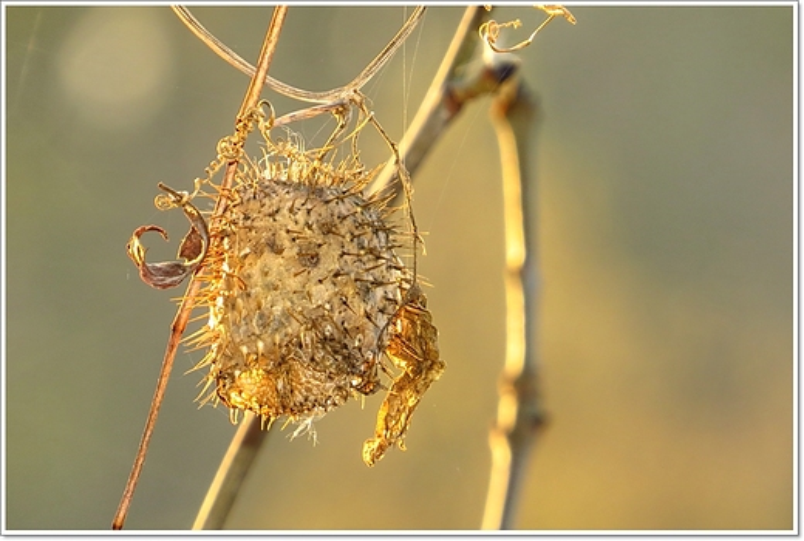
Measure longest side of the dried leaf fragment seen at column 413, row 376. ~3.0 centimeters
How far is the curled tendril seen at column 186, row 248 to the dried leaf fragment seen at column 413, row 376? ~4.5 centimeters
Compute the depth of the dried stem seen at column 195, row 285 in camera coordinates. ~17.6 centimeters
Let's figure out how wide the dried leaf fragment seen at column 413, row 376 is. ~1.0 centimeters
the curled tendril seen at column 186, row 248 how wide ~1.2 centimeters
